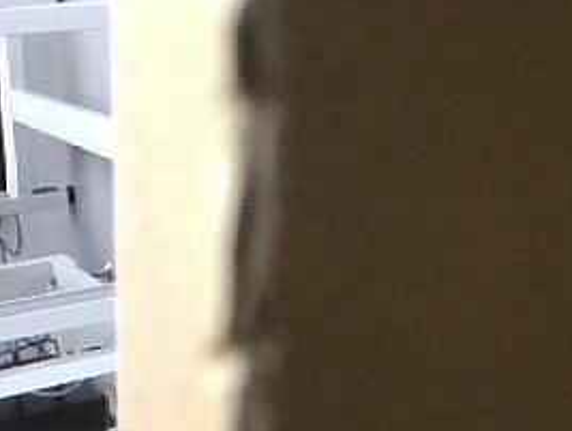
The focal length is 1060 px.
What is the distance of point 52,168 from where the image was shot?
10.123 feet

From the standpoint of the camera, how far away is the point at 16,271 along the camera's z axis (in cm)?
291.3

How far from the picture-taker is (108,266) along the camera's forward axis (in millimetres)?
2811

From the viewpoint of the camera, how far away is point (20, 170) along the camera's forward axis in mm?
3053

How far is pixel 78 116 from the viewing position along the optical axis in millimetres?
2521

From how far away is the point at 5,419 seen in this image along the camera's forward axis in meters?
2.203
